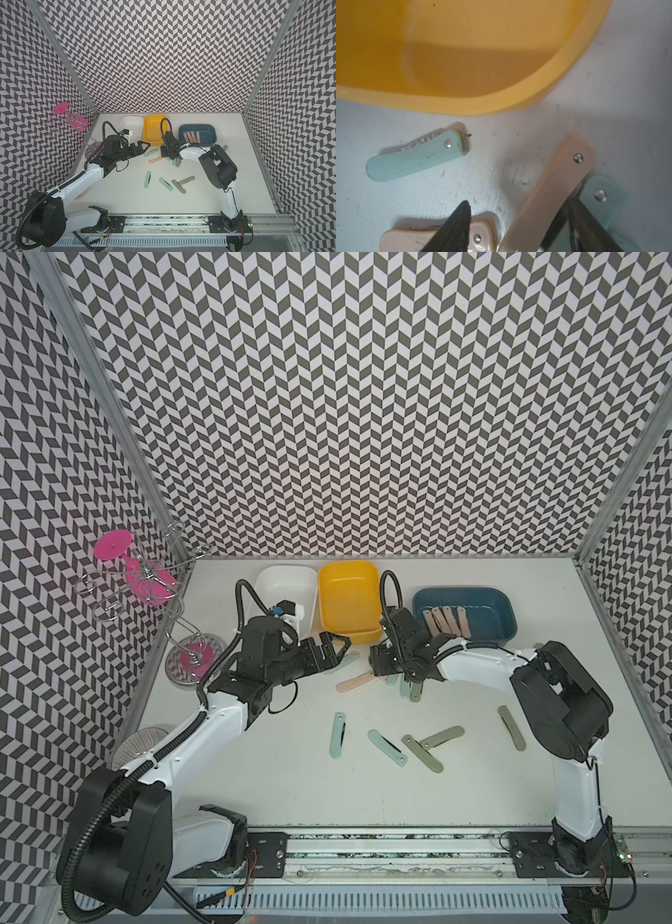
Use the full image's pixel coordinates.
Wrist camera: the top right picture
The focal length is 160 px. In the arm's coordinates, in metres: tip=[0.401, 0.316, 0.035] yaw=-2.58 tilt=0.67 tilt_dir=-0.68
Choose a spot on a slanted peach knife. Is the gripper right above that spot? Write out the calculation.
Slanted peach knife: at (548, 192)
Where the gripper would land: (515, 199)
Error right in the picture ≈ 0.021 m
Error up in the picture ≈ 0.008 m
Picture right, in the arm's axes = (cos(yaw), sin(yaw)) = (cos(-2.58), sin(-2.58)) = (-0.846, -0.533)
Picture up, in the arm's axes = (-sin(yaw), cos(yaw)) = (0.533, -0.846)
Move = error right × picture right + error up × picture up = 0.021 × (-0.846, -0.533) + 0.008 × (0.533, -0.846) = (-0.014, -0.018) m
Target = tip + move = (0.401, 0.316) + (-0.014, -0.018) = (0.387, 0.298) m
Distance to move = √((-0.014)² + (-0.018)²) = 0.023 m
Lined up (within 0.02 m)? 0.023 ≥ 0.02, so no
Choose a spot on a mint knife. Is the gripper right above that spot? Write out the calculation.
Mint knife: at (602, 196)
Where the gripper would land: (515, 199)
Error right in the picture ≈ 0.052 m
Error up in the picture ≈ 0.006 m
Picture right, in the arm's axes = (cos(yaw), sin(yaw)) = (cos(-2.58), sin(-2.58)) = (-0.846, -0.533)
Picture up, in the arm's axes = (-sin(yaw), cos(yaw)) = (0.533, -0.846)
Move = error right × picture right + error up × picture up = 0.052 × (-0.846, -0.533) + 0.006 × (0.533, -0.846) = (-0.041, -0.033) m
Target = tip + move = (0.401, 0.316) + (-0.041, -0.033) = (0.360, 0.283) m
Distance to move = √((-0.041)² + (-0.033)²) = 0.053 m
Lined up (within 0.02 m)? 0.053 ≥ 0.02, so no
